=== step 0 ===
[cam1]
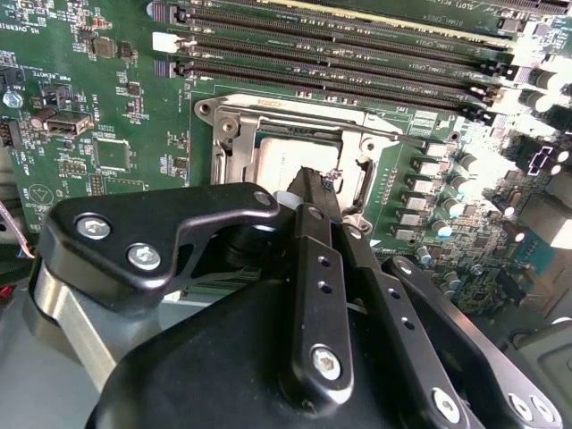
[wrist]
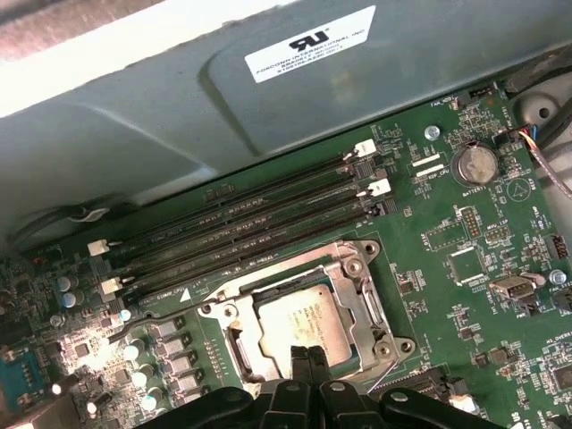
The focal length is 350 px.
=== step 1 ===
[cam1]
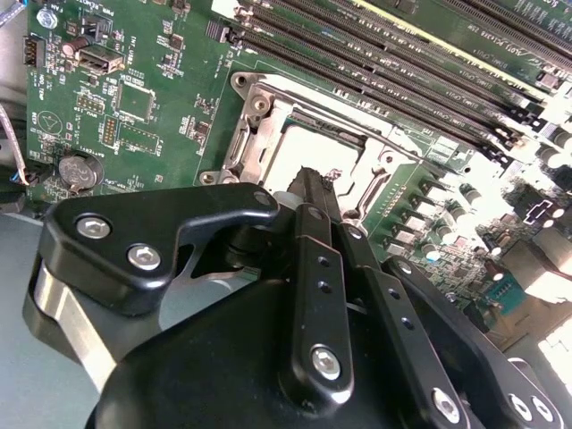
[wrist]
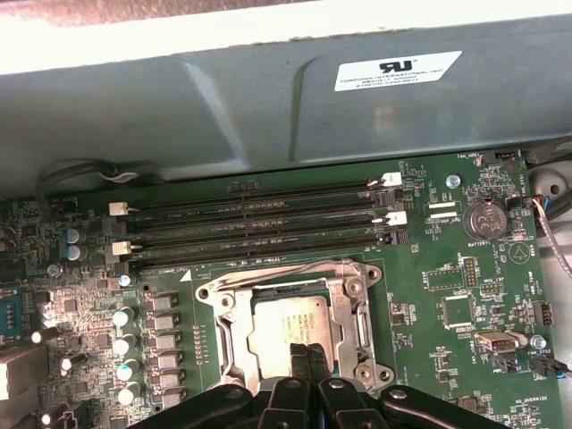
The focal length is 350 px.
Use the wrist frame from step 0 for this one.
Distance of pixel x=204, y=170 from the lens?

181 mm, roughly.

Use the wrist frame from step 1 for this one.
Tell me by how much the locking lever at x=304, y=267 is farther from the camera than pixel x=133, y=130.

By about 66 mm.

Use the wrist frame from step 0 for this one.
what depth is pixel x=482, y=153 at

Roughly 180 mm from the viewpoint.

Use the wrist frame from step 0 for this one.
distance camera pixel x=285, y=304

The camera is 182 mm from pixel x=285, y=304.

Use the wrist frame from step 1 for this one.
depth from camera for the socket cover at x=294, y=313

It's 187 mm away.

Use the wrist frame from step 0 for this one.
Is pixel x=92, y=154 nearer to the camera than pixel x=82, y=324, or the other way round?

Pixel x=92, y=154 is closer to the camera.

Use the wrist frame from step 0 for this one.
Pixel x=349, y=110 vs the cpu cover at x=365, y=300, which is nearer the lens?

pixel x=349, y=110

